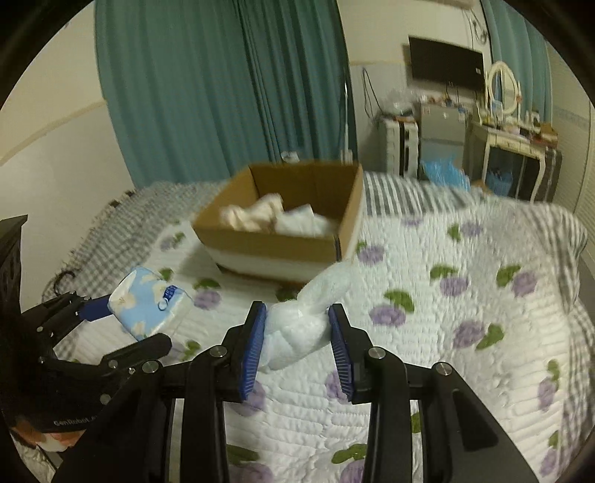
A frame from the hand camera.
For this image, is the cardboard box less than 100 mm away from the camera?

no

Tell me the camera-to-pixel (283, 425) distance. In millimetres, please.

approximately 186 mm

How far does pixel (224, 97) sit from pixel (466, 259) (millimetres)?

approximately 1832 mm

